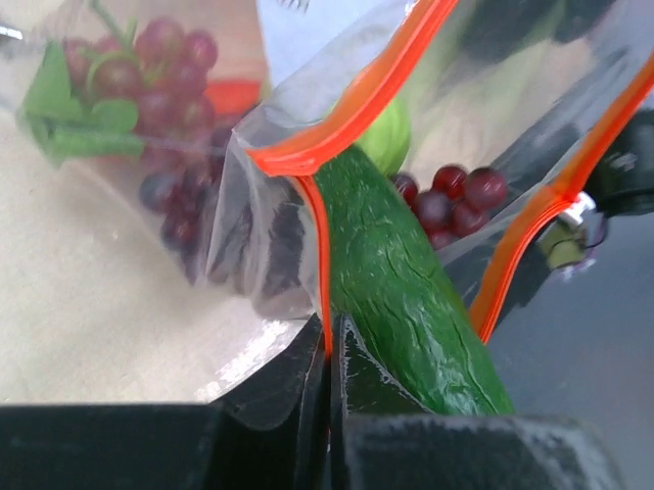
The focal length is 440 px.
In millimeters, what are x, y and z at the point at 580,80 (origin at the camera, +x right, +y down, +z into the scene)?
(324, -211, 539)

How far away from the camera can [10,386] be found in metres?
0.259

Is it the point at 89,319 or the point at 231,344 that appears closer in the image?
the point at 89,319

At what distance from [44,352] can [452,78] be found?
0.411 m

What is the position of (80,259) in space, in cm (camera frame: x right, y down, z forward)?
(-15.2, 0.9, 28.1)

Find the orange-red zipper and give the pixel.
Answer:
(320, 245)

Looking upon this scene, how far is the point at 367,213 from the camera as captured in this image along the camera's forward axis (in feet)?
0.530

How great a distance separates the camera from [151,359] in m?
0.293

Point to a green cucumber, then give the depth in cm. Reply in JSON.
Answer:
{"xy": [398, 285], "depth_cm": 14.4}

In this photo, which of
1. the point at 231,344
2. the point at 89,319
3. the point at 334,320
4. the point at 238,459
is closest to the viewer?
the point at 238,459

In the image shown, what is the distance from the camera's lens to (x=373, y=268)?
15.0 cm

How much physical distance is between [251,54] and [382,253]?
25.1 cm

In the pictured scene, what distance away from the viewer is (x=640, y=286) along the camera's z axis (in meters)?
0.539

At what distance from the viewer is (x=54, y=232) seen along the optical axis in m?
0.276

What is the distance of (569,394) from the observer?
1.506ft

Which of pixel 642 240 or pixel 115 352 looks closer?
pixel 115 352

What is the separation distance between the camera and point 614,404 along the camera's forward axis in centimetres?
49.2

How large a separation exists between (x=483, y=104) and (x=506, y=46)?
0.079 meters

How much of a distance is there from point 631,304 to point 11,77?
2.125ft
